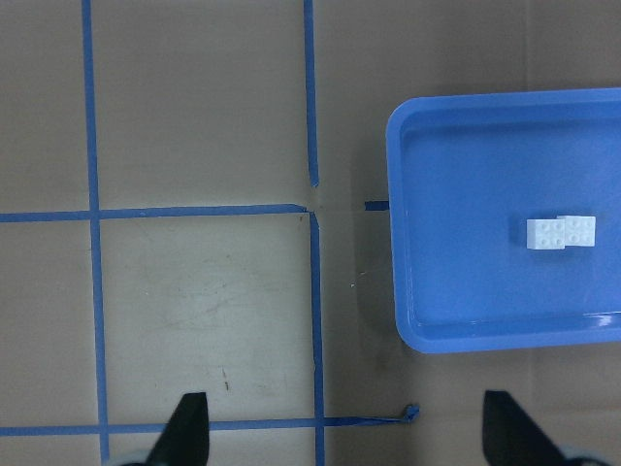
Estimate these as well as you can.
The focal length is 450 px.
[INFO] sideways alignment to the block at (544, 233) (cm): right: 23.3
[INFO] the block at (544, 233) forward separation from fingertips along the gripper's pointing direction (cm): 32.7
